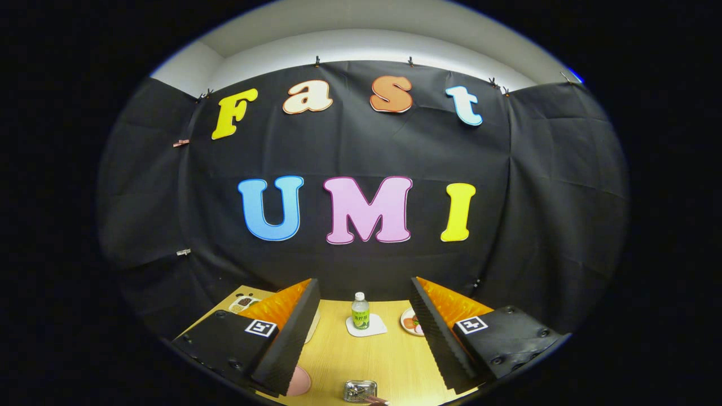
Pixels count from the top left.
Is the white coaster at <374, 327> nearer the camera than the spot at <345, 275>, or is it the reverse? Should be the white coaster at <374, 327>.
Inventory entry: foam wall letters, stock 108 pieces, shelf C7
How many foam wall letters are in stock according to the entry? 108 pieces.
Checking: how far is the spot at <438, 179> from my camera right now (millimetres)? About 681 mm from the camera.
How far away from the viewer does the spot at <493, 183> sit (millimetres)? 684 mm.
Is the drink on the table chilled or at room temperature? I can't tell its temperature from a photo.
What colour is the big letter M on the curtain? Pinkish purple.
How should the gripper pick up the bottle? Grip it gently around the middle, keeping it upright.
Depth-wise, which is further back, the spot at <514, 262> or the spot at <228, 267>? The spot at <228, 267> is more distant.
